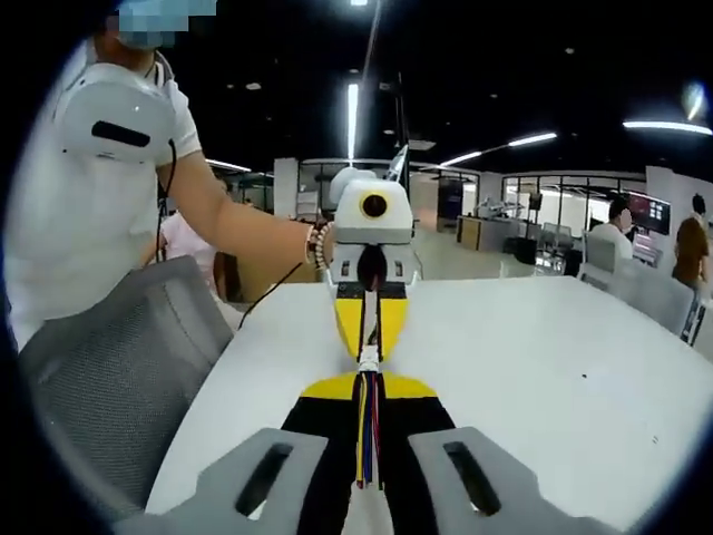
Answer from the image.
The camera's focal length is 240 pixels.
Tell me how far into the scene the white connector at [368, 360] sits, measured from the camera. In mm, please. Around 134 millimeters.
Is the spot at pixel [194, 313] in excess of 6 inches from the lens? yes
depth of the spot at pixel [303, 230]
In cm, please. Approximately 33.1 centimeters.
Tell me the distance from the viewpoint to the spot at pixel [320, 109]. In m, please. Depth: 3.356 meters.
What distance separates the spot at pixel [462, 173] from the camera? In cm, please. Estimated at 536.3 centimeters.
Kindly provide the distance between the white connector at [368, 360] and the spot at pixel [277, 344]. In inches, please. Roughly 11.4 inches.
